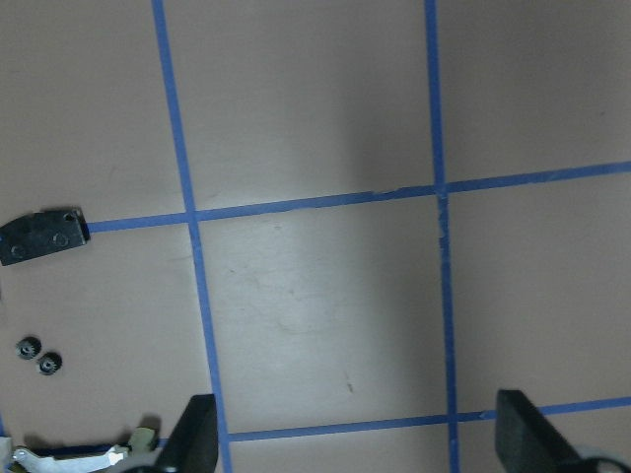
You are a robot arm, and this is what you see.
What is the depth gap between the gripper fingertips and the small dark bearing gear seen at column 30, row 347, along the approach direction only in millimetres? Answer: 302 mm
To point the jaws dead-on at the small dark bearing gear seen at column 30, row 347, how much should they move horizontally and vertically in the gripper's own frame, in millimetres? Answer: 314 mm to the left; 91 mm down
